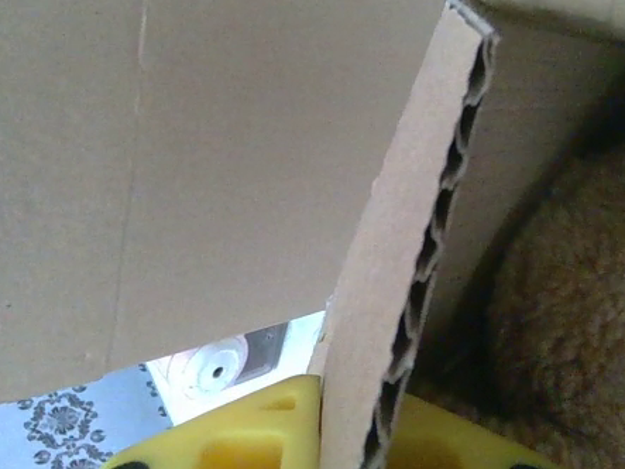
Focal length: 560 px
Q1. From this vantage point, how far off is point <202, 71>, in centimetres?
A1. 20.6 centimetres

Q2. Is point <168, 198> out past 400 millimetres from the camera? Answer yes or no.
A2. No

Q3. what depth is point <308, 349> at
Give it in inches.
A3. 15.7 inches

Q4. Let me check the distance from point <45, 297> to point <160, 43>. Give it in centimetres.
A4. 10.2 centimetres

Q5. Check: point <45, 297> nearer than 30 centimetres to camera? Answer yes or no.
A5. Yes

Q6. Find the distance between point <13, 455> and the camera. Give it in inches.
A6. 22.0 inches

